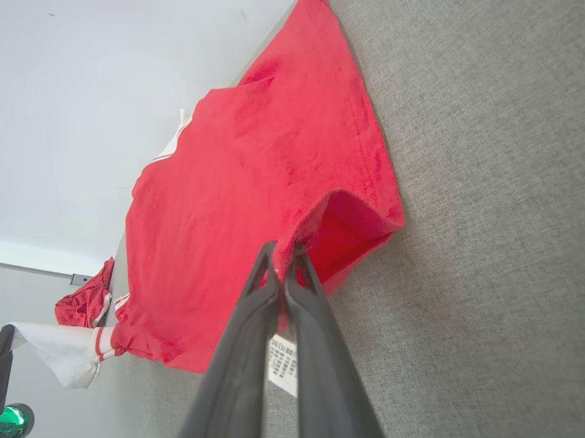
1. Estimate depth: point (119, 412). (in centimetres) Just the number.
37.6
2. Depth reading at point (100, 28) in centimetres? Just the number.
51.7
3. I'd like the distance from the camera to point (170, 97). (in centimetres) Just the number.
62.5
4. Nearer to camera: point (329, 74), or point (414, 312)?
point (414, 312)
5. Compute the depth of point (389, 296) in camera coordinates. (in centimetres) Just the number.
14.1
6. Range to point (307, 44) in centimetres? Just the number.
25.4
